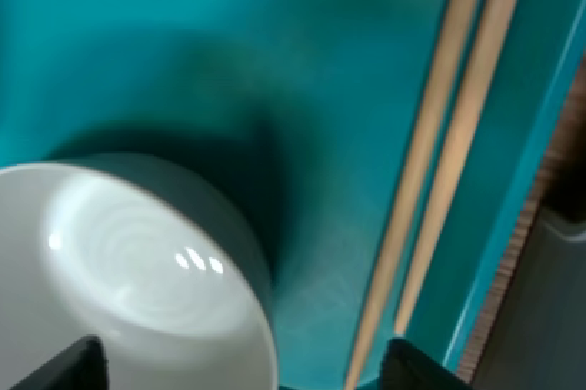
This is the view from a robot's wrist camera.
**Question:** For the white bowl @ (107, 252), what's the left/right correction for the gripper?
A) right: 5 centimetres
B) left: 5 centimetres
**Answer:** B)

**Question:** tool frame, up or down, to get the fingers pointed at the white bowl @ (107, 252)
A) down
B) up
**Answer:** A)

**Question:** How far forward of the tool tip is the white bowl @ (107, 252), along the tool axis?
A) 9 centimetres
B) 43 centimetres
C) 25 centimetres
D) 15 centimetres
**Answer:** A)

